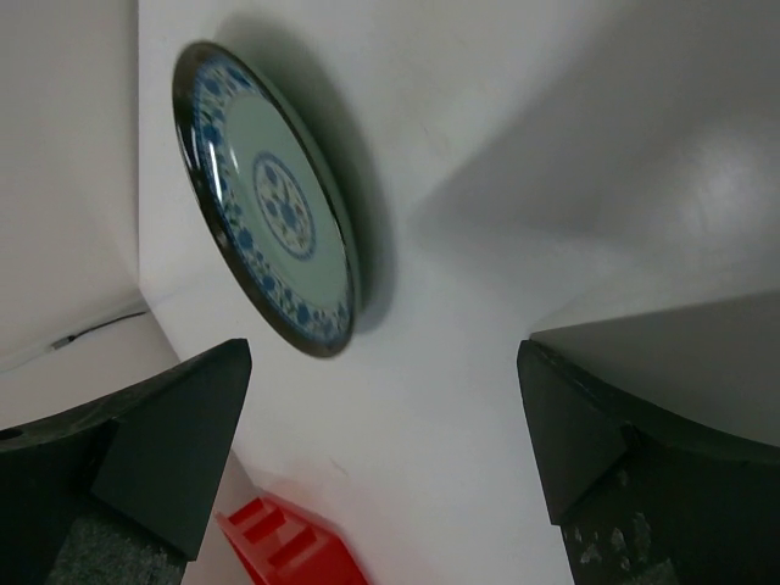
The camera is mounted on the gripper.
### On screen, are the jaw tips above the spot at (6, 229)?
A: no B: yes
A

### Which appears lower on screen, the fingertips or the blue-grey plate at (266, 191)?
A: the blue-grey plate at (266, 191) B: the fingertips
B

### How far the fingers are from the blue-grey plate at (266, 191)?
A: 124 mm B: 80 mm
A

